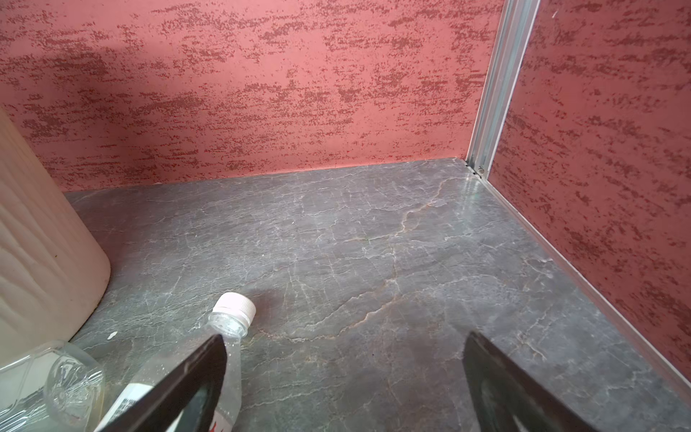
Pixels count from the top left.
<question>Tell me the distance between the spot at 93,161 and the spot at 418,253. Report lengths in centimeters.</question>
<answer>59.4 centimetres</answer>
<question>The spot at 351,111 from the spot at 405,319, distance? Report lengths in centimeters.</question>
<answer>32.7 centimetres</answer>
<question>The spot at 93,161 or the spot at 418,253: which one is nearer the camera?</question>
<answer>the spot at 418,253</answer>
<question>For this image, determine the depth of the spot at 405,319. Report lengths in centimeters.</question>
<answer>22.0 centimetres</answer>
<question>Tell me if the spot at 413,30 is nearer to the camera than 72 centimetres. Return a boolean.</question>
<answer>true</answer>
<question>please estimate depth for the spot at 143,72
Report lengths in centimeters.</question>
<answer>37.4 centimetres</answer>
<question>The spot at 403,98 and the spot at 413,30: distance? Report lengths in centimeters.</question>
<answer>9.0 centimetres</answer>
